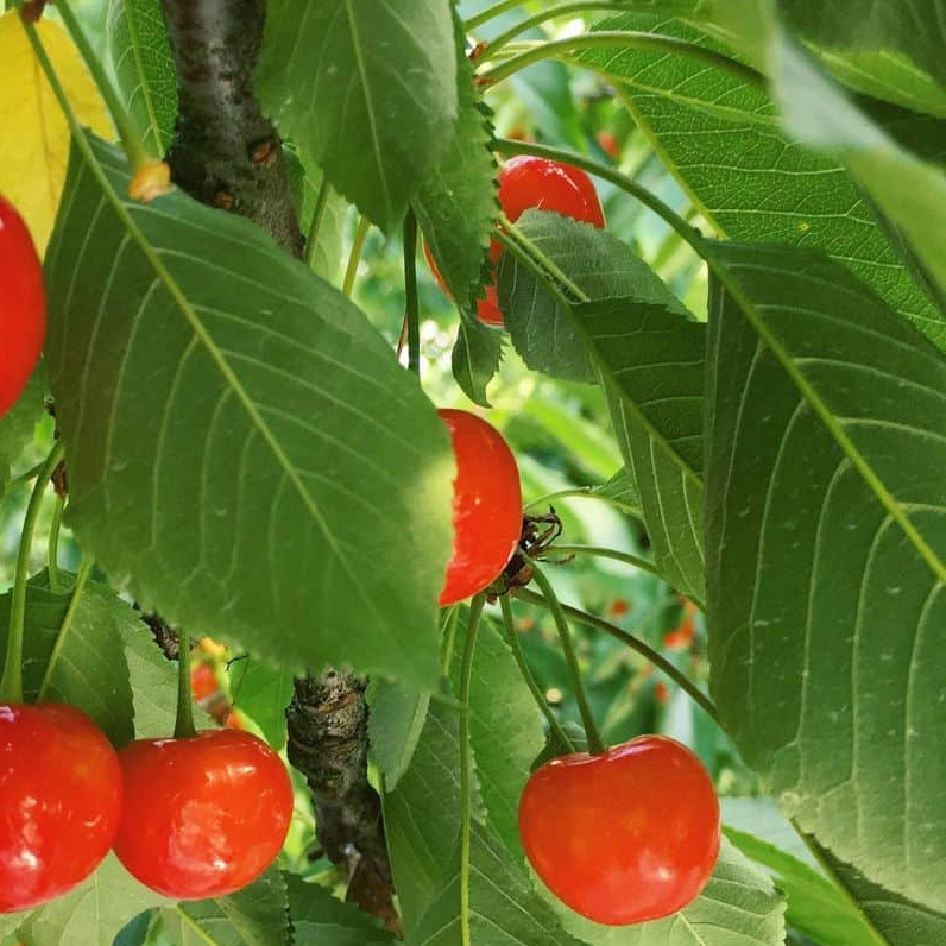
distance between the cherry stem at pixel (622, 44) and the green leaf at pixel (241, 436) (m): 0.085
